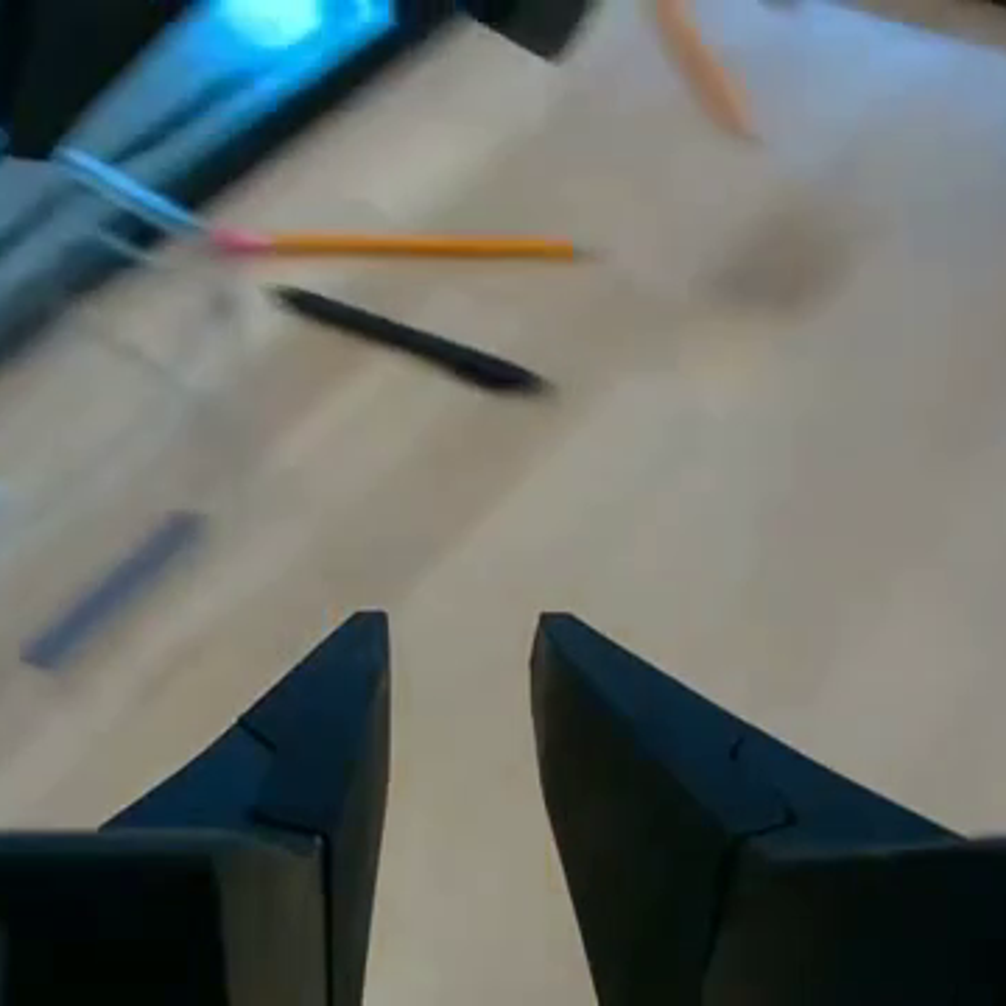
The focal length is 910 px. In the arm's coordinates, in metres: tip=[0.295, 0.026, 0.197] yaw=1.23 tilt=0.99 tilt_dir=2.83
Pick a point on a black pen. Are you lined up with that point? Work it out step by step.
Black pen: at (409, 339)
Where the gripper would land if lowered vertically: (442, 976)
Offset right in the picture ~ -0.004 m
Offset up in the picture ~ 0.264 m
Picture right, in the arm's axes = (cos(yaw), sin(yaw)) = (cos(1.23), sin(1.23)) = (0.334, 0.942)
Picture up, in the arm's axes = (-sin(yaw), cos(yaw)) = (-0.942, 0.334)
Move = offset right * picture right + offset up * picture up = -0.004 * (0.334, 0.942) + 0.264 * (-0.942, 0.334) = (-0.250, 0.084) m
Goal = tip + move = (0.295, 0.026) + (-0.250, 0.084) = (0.045, 0.110) m
Length of the move = sqrt((-0.250)**2 + 0.084**2) = 0.264 m
Lined up (within 0.02 m)? 0.264 >= 0.02, so no
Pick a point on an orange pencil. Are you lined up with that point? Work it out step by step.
Orange pencil: at (409, 247)
Where the gripper would land if lowered vertically: (442, 976)
Offset right in the picture ~ -0.003 m
Offset up in the picture ~ 0.331 m
Picture right, in the arm's axes = (cos(yaw), sin(yaw)) = (cos(1.23), sin(1.23)) = (0.334, 0.942)
Picture up, in the arm's axes = (-sin(yaw), cos(yaw)) = (-0.942, 0.334)
Move = offset right * picture right + offset up * picture up = -0.003 * (0.334, 0.942) + 0.331 * (-0.942, 0.334) = (-0.313, 0.108) m
Goal = tip + move = (0.295, 0.026) + (-0.313, 0.108) = (-0.018, 0.134) m
Length of the move = sqrt((-0.313)**2 + 0.108**2) = 0.331 m
Lined up (within 0.02 m)? 0.331 >= 0.02, so no
